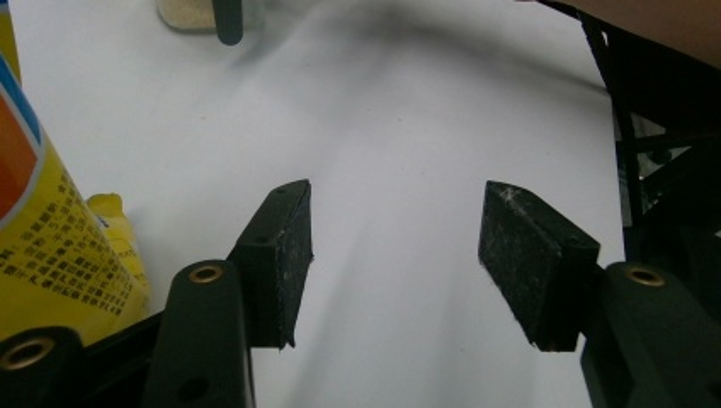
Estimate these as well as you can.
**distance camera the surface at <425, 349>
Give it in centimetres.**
17.6 cm

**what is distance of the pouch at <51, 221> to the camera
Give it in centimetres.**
7.6 cm

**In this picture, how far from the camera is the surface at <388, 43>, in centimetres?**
29.4 cm

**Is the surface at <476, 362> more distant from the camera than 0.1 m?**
yes

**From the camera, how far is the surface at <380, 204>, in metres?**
0.214 m

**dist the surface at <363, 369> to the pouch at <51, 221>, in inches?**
5.2 in

